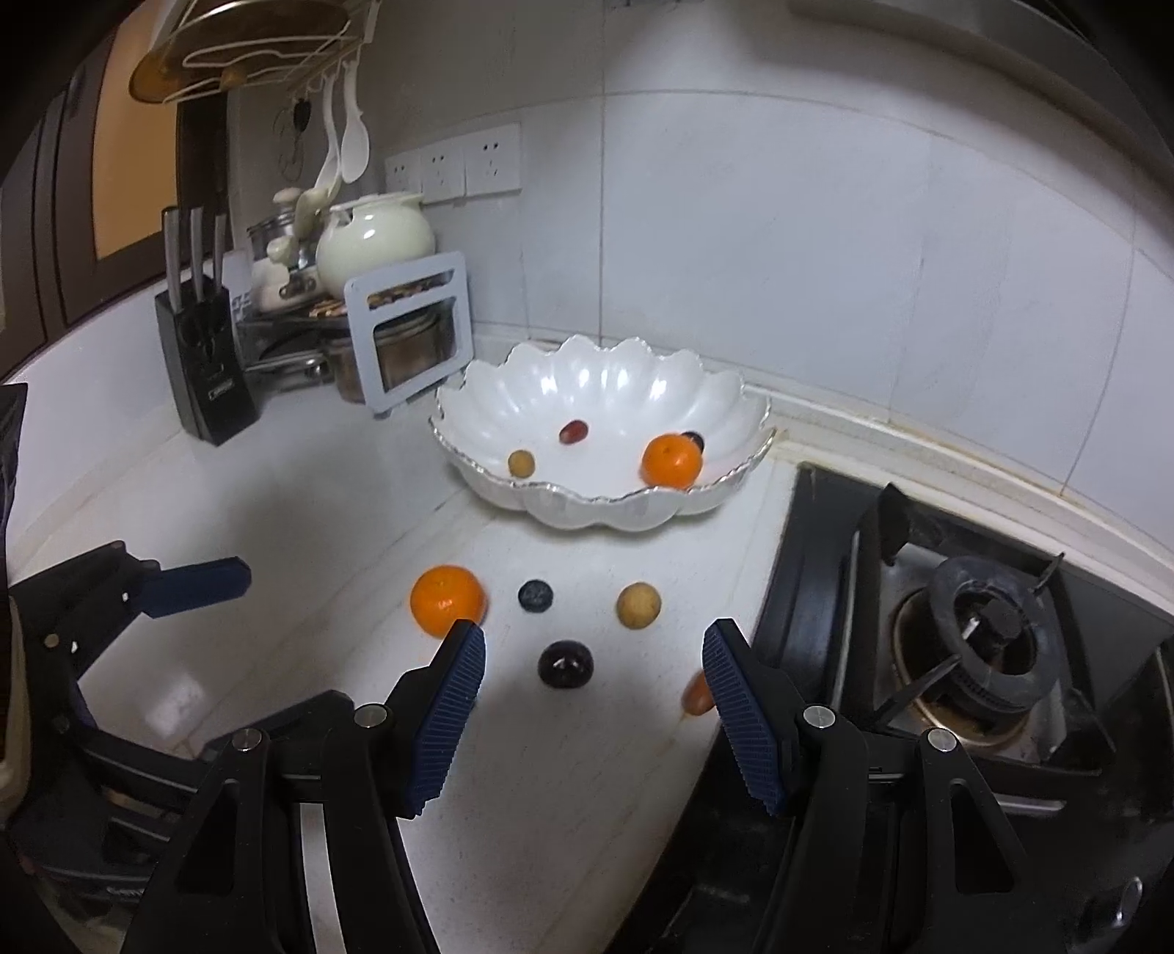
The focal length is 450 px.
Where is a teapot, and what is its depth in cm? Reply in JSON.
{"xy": [375, 239], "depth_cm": 41.5}
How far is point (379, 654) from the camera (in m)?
0.244
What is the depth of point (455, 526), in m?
0.340
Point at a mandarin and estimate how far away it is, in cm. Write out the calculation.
Location: (670, 461)
Endpoints: (641, 456), (703, 463)
Apparent size = √((703 − 641)² + (463 − 456)²) = 62 px
Real size ≈ 4.8 cm
Distance = focal length × real size / apparent size = 450 × 4.8 / 62 = 34.8 cm
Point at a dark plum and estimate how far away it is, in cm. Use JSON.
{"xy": [563, 663], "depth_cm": 22.3}
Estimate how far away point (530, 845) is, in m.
0.163
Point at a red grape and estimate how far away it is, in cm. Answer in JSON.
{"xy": [573, 431], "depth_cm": 41.1}
